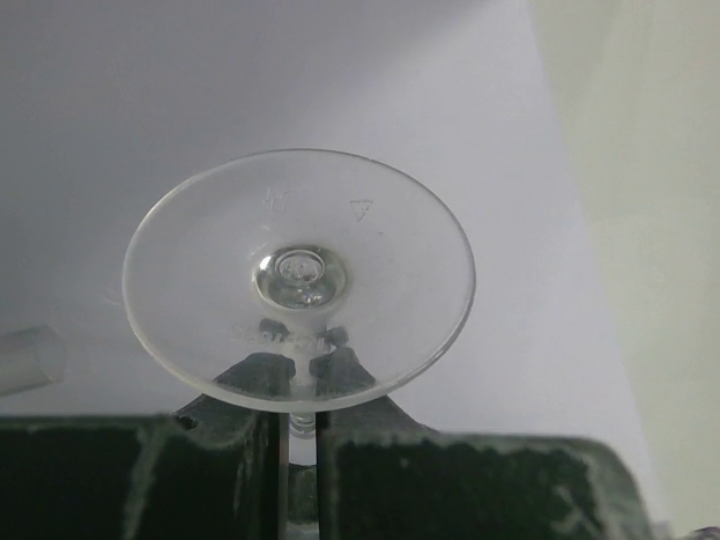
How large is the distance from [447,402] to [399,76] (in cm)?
46.3

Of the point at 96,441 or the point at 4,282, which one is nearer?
the point at 96,441

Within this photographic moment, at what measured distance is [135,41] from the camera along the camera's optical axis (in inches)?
26.13

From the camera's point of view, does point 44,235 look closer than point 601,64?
Yes

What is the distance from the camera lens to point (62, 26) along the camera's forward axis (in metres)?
0.65

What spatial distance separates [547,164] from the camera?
2.404 feet

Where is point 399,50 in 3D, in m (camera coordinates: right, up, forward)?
(0.054, 0.308, 0.706)

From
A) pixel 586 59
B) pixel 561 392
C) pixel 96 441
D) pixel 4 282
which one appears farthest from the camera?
pixel 586 59

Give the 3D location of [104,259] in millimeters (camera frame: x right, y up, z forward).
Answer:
(-346, 14, 655)

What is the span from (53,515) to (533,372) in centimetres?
75.6

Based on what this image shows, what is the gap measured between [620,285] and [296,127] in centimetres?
53.8

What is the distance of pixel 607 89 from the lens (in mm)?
789

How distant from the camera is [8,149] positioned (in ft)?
2.11

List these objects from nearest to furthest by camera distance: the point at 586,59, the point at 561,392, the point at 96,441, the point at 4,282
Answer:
the point at 96,441 → the point at 4,282 → the point at 561,392 → the point at 586,59

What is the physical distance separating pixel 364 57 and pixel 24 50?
0.46 metres

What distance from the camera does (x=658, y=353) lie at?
0.79m

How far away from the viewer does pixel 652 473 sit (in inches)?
29.25

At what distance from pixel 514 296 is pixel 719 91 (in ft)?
1.56

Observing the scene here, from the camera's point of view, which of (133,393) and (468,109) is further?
(468,109)

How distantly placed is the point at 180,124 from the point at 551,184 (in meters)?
0.53

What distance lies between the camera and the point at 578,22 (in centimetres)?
78.4

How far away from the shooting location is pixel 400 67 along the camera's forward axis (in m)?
0.71

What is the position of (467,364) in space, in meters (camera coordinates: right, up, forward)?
(0.151, -0.134, 0.713)
